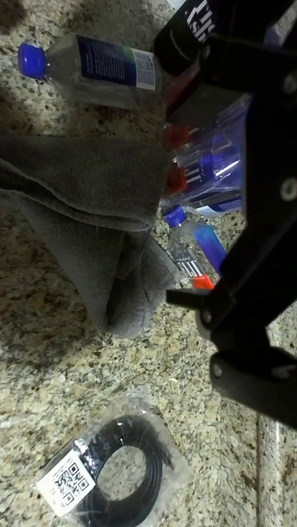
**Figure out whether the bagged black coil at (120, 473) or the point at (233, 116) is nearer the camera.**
point at (233, 116)

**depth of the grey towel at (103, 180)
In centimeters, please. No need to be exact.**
33

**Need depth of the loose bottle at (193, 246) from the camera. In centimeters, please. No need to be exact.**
47

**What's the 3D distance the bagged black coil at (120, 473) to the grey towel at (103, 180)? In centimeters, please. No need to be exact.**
39

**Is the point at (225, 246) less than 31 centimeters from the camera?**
nope

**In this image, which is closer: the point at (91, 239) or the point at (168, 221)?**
point at (91, 239)

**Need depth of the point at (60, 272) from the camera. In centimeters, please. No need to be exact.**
38

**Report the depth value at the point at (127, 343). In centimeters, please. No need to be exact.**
43

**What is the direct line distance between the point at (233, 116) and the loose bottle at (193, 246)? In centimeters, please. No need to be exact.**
19

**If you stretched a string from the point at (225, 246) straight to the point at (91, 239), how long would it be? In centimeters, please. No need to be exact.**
29

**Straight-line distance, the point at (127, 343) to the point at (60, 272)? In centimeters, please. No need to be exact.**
14

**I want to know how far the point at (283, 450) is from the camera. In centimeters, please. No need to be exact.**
43

